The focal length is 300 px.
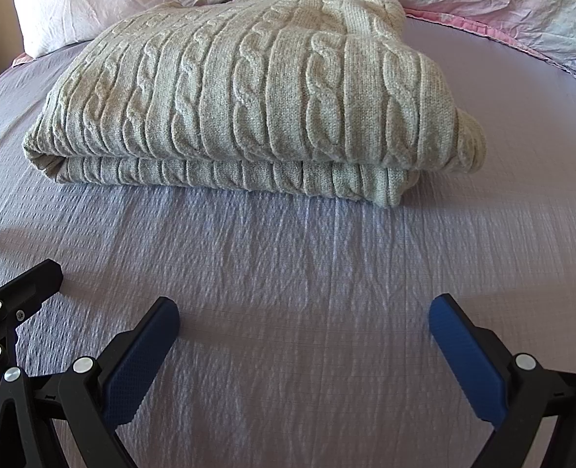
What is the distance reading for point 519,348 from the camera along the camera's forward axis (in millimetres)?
95

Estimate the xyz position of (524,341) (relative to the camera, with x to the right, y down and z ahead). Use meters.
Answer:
(0.103, 0.049, 0.096)

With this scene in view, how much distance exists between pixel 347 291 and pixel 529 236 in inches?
4.09

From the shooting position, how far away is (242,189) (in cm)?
13.7

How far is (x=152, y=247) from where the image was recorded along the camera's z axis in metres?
0.126

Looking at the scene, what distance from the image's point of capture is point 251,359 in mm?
104

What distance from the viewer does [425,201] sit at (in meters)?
0.132

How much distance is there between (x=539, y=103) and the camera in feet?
0.577

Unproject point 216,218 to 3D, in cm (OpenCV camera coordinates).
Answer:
(-3.2, -0.7, 13.2)

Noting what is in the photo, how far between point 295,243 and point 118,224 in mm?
88

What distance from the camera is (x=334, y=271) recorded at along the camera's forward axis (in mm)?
119

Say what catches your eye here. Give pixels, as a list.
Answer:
- folded cable-knit sweater (252,102)

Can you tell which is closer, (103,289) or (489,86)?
(103,289)

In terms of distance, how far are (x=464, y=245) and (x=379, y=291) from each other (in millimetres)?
48

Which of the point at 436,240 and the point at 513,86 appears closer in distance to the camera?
the point at 436,240

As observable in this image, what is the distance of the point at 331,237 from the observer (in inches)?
4.95
